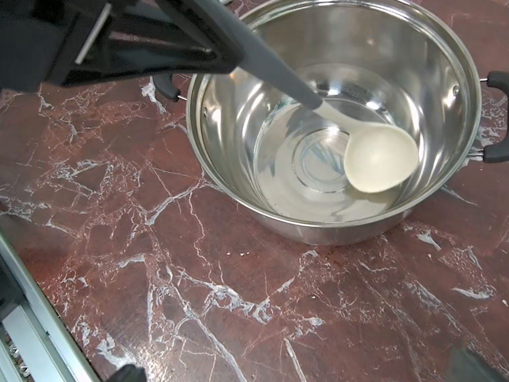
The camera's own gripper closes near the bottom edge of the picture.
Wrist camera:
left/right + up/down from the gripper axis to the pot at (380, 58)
9.3cm to the right; 4.8cm up

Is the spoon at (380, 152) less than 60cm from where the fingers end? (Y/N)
Y

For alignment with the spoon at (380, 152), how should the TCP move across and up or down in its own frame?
8.8cm to the right; 3.3cm down

